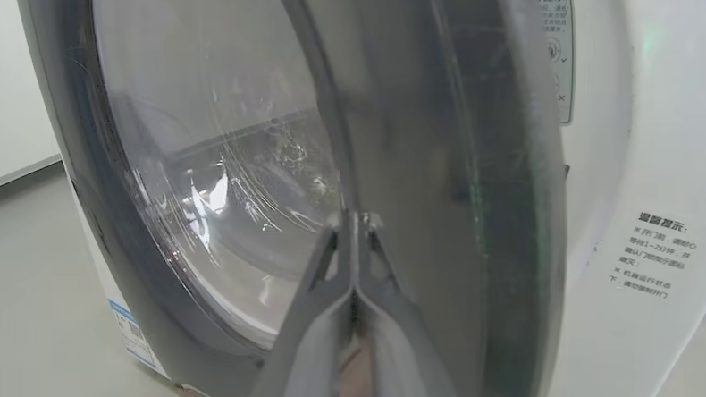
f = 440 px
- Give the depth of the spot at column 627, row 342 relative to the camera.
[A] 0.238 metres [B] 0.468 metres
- A
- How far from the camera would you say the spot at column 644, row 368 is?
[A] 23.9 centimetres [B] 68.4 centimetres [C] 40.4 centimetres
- A
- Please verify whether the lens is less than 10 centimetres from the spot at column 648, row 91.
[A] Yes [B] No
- B
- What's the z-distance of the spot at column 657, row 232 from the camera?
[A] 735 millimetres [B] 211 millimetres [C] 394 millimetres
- B
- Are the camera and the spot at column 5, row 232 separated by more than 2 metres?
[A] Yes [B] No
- B
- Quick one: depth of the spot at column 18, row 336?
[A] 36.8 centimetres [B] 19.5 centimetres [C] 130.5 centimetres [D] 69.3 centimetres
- D
